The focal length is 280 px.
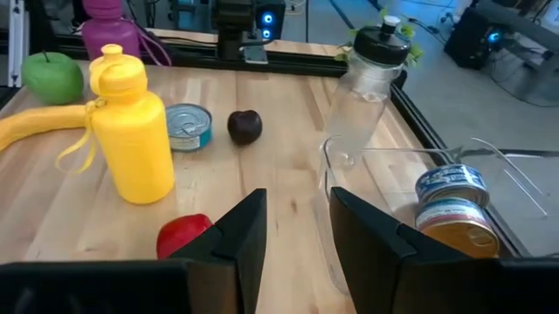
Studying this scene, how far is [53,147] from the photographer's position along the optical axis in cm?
40.8

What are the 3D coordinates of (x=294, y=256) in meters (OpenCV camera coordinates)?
(0.020, 0.124, 0.344)

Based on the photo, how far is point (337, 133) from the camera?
0.433m

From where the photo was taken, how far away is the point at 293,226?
14.77 inches

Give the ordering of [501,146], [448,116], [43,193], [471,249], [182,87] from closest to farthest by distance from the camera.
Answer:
[471,249]
[43,193]
[182,87]
[501,146]
[448,116]

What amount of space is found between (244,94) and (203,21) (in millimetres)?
2559

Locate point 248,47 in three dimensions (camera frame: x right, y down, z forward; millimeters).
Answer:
(-69, -252, 665)

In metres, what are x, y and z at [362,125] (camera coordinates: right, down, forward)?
(0.120, -0.043, 0.405)

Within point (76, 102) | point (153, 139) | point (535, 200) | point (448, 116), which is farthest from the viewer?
point (448, 116)

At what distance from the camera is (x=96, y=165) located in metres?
0.397

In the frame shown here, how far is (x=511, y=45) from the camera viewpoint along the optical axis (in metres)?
2.968

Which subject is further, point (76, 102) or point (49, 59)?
point (76, 102)

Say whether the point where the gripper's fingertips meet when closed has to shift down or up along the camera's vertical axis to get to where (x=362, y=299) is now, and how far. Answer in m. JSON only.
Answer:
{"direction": "down", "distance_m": 0.022}

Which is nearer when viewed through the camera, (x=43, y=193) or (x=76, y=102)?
(x=43, y=193)

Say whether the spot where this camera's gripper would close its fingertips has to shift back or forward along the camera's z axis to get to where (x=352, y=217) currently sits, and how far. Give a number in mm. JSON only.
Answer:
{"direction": "back", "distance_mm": 26}

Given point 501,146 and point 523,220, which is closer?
point 523,220

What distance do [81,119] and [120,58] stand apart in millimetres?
235

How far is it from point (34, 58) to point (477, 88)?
3.361 meters

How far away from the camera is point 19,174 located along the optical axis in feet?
1.204

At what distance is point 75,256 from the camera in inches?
12.04

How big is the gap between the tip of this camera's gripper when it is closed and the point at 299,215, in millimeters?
288

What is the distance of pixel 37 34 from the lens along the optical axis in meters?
0.523

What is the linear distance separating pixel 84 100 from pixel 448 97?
2.842 metres

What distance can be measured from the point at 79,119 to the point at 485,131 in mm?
2672

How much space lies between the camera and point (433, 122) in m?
2.230

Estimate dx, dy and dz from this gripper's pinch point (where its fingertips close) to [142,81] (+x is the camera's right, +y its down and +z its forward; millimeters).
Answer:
(-142, -90, 165)

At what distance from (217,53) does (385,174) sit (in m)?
0.434
